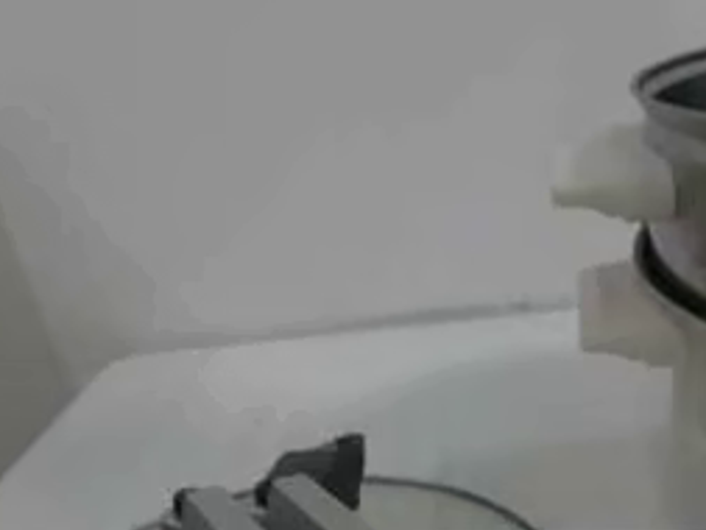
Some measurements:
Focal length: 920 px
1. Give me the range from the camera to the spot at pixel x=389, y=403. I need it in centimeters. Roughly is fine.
62 cm
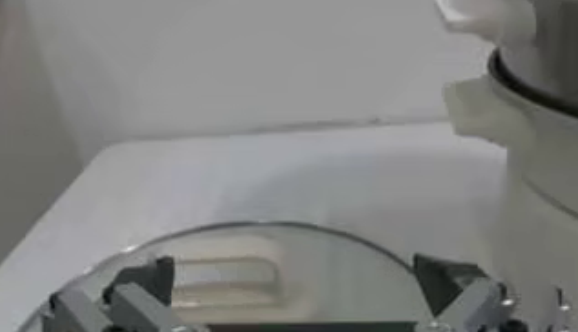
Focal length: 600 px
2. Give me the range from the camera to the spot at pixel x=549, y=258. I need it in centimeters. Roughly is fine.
35 cm
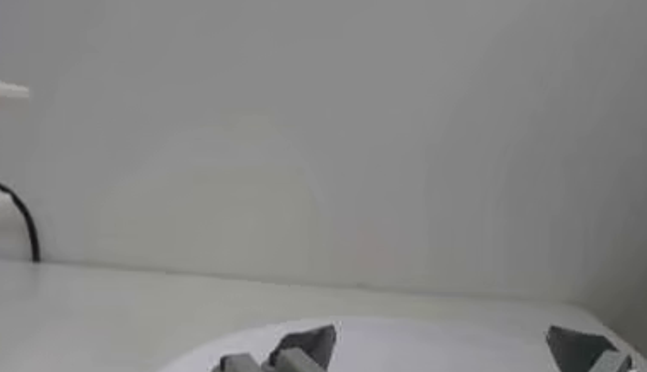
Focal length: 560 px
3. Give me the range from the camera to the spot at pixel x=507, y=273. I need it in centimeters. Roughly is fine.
65 cm
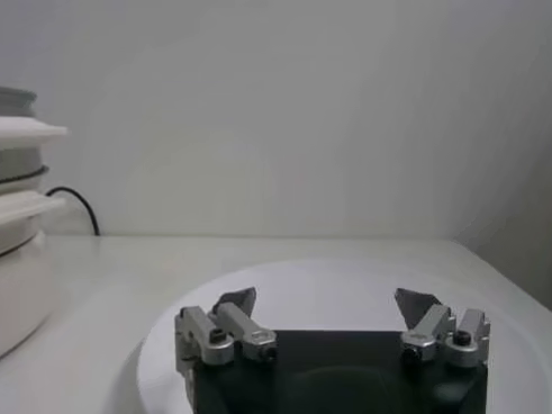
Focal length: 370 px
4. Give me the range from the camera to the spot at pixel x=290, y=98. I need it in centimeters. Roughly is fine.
59 cm
